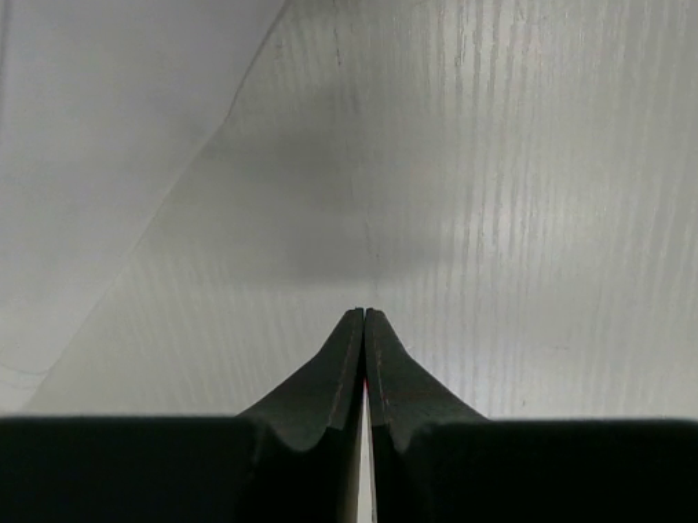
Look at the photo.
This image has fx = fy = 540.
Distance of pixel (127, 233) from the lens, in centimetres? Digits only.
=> 17.7
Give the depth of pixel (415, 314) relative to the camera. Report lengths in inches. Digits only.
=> 7.2
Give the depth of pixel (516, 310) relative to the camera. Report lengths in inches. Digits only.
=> 7.1
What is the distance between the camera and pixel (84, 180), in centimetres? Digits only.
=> 17.0
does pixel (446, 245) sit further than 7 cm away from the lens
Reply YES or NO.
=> YES
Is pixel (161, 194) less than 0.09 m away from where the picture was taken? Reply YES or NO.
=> NO
